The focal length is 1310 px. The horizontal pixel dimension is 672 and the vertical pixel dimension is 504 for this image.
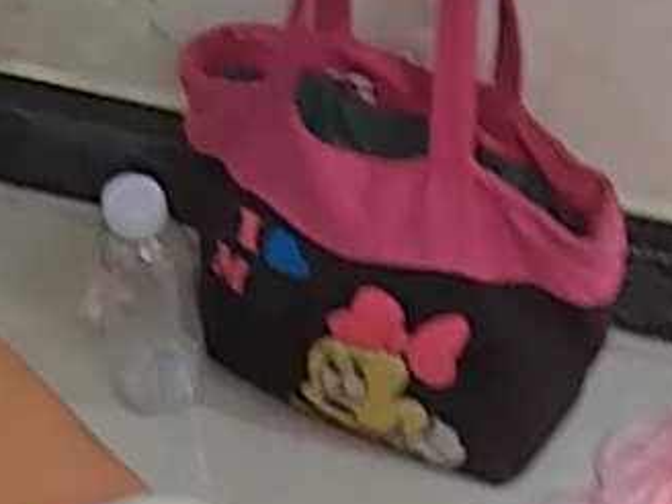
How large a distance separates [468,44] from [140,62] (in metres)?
0.276

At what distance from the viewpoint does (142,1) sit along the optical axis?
784 mm

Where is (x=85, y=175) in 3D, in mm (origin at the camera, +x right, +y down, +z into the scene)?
(-172, -53, 902)

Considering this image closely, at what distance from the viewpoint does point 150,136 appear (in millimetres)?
854

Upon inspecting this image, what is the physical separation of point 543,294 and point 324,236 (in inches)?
4.67

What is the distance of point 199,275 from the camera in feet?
2.540

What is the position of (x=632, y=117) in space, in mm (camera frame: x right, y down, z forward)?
(171, -77, 744)

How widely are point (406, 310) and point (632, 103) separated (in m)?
0.178

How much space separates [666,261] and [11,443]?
61.6 centimetres

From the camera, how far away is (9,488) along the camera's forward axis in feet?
0.802

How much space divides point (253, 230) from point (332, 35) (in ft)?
0.378

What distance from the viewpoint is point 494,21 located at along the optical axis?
2.114ft

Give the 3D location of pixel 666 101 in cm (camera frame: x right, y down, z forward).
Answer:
(18.7, -8.5, 72.6)

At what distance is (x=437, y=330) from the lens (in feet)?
2.313

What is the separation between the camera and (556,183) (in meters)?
0.678

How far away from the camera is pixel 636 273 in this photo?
2.702ft

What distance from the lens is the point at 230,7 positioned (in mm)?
813
